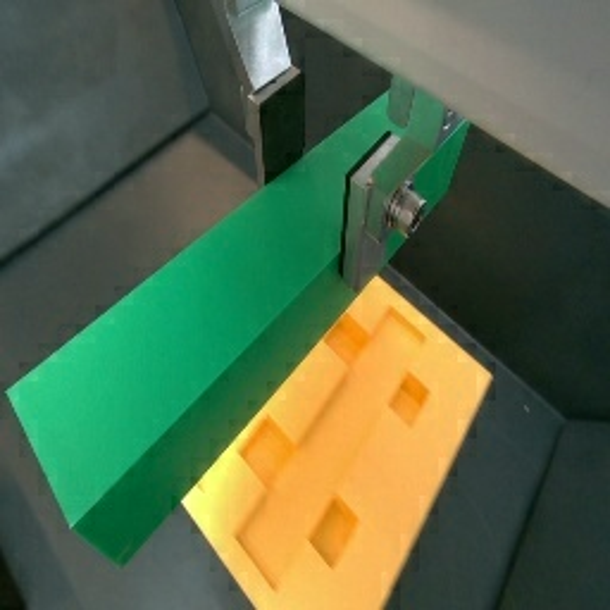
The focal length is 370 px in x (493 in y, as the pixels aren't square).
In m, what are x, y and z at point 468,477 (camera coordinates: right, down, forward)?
(0.156, 0.119, 0.338)

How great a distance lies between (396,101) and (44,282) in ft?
1.365

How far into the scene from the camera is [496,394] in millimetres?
374

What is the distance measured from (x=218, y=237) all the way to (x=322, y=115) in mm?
334

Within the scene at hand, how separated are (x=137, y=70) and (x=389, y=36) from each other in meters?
0.520

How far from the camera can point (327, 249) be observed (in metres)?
0.127

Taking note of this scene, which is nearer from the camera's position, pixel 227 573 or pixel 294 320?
pixel 294 320

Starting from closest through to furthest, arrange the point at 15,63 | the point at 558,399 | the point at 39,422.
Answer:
the point at 39,422
the point at 558,399
the point at 15,63

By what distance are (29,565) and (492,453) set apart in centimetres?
40.4

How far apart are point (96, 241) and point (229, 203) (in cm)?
16.1

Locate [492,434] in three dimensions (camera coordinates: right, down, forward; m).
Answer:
(0.187, 0.094, 0.356)

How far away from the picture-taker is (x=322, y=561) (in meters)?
0.257

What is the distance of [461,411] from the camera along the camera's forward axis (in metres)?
0.307

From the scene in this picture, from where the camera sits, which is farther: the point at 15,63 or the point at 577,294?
the point at 15,63

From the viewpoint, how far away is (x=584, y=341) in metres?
0.321

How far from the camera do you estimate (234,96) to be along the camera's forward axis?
500 mm

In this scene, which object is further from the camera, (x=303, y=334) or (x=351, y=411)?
(x=351, y=411)

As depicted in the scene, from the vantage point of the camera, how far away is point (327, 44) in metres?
0.378

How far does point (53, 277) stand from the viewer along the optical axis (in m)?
0.413

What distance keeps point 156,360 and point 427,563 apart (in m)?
0.294

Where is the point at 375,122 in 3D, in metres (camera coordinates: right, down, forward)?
(0.035, -0.062, 0.168)

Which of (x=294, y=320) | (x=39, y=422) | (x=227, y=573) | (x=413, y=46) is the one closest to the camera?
(x=413, y=46)

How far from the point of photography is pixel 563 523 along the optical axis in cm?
29.9
